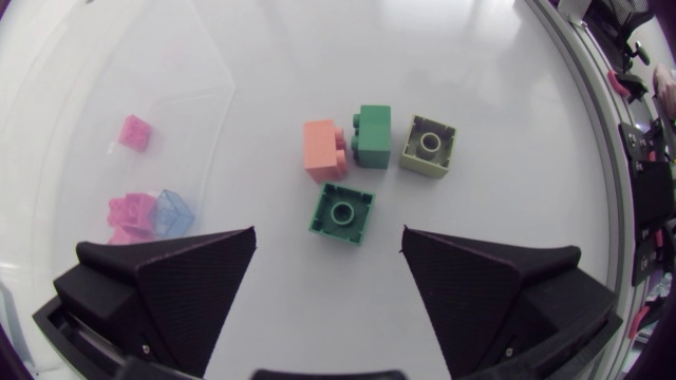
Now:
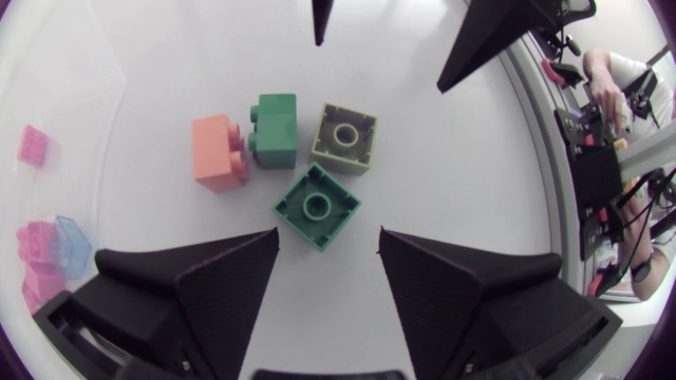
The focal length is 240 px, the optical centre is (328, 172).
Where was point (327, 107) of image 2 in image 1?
[416, 118]
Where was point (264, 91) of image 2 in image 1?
[364, 102]
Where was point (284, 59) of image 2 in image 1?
[379, 73]
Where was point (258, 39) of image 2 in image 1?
[354, 54]
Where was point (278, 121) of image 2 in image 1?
[375, 128]
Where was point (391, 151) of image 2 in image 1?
[470, 158]
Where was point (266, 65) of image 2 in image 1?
[363, 78]
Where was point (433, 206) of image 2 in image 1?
[503, 211]
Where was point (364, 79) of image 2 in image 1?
[449, 92]
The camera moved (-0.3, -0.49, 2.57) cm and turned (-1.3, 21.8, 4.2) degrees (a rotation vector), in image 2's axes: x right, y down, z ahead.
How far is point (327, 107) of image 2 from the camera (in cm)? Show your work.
Same point in image 1: (416, 118)
Lens distortion: too large to triangulate
Depth by eye ≈ 12.9 cm
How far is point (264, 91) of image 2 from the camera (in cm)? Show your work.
Same point in image 1: (364, 102)
Lens distortion: small
Without the rotation = (364, 102) rotated by (1.3, -21.8, -4.2) degrees = (266, 95)
Parallax in y = 95 − 91 = 4 px, too small to triangulate
Depth by eye ≈ 14.8 cm
